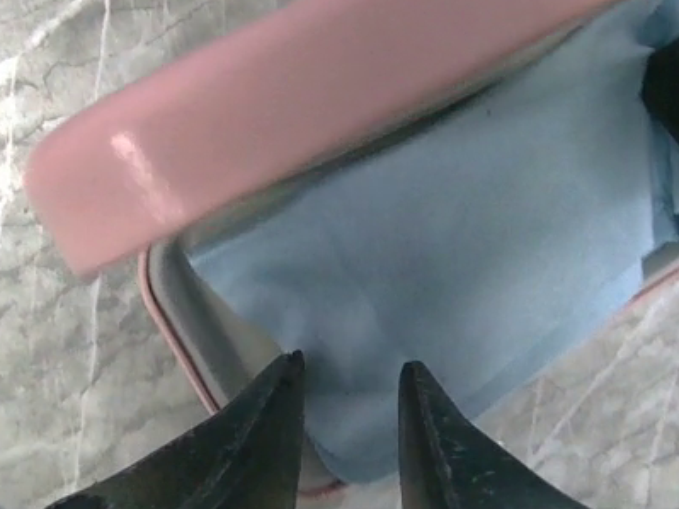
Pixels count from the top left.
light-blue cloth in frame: Yes
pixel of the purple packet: Not found
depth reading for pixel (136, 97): 0.07 metres
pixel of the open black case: Not in view
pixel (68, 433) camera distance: 0.15 metres
